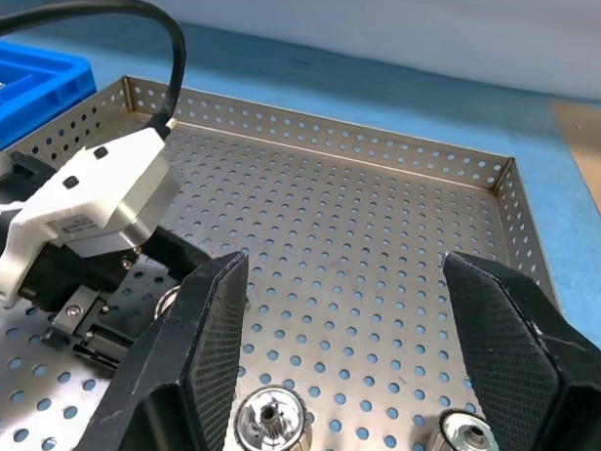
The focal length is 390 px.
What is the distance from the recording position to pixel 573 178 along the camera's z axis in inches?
15.78

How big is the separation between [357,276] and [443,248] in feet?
0.268

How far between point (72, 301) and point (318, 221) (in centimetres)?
18.9

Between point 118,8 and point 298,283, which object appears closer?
point 118,8

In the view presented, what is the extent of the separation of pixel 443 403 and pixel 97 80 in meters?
0.490

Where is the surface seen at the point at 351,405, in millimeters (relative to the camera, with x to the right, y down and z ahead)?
(28, 100, 213)

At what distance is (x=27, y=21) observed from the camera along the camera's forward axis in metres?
0.123

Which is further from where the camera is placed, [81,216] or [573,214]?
[573,214]

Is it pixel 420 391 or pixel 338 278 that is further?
pixel 338 278

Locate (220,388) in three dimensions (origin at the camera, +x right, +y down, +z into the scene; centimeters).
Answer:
(-1.5, 3.1, 7.4)

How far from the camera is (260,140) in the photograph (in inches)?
15.76

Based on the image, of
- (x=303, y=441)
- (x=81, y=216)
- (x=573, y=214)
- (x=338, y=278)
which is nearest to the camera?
(x=81, y=216)

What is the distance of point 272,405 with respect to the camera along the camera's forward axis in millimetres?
182

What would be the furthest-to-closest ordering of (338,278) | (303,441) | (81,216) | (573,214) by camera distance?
(573,214), (338,278), (303,441), (81,216)

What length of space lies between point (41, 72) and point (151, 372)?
0.426 metres

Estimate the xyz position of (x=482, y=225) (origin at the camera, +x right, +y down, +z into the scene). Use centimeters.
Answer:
(15.8, 0.0, 33.2)

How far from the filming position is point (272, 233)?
0.300m

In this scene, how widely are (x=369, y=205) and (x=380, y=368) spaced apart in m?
0.150

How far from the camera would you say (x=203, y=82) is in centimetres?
47.9

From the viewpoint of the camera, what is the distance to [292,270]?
0.277 m

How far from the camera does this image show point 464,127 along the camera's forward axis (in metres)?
0.459

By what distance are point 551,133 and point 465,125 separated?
0.111 metres

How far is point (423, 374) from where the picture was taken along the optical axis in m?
0.232
